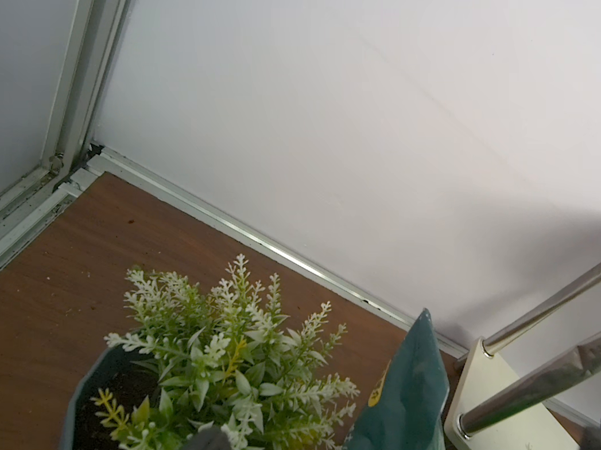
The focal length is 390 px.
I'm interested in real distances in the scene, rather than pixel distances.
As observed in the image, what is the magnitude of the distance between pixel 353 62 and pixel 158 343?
0.971ft

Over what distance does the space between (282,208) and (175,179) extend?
0.439 ft

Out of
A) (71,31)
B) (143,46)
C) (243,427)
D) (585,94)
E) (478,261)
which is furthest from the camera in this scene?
(478,261)

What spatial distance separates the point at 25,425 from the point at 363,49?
15.79 inches

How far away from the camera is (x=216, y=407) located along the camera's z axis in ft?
0.756

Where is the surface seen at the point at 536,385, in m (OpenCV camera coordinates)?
(0.240, 0.155, 0.355)

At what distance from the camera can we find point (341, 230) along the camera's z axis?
0.533 meters

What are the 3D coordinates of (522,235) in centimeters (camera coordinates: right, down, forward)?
(29.7, 1.5, 46.7)

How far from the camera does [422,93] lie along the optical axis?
0.393m

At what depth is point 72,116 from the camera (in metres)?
0.473

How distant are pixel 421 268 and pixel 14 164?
46.6cm

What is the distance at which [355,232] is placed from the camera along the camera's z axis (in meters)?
0.529

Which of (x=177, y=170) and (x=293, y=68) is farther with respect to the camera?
(x=177, y=170)

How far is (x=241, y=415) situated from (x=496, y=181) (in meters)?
0.368

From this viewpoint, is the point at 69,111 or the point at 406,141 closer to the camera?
the point at 406,141

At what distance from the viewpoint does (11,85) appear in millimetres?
382

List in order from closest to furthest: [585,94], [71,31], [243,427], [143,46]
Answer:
[243,427] < [585,94] < [71,31] < [143,46]

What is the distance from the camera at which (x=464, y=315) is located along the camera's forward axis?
0.581m

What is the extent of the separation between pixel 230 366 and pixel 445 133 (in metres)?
0.319

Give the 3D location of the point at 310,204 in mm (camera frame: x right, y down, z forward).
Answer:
(18, -25, 518)

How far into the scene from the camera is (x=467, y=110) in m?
0.389

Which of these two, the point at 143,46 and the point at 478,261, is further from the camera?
the point at 478,261

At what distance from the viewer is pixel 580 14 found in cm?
30.5
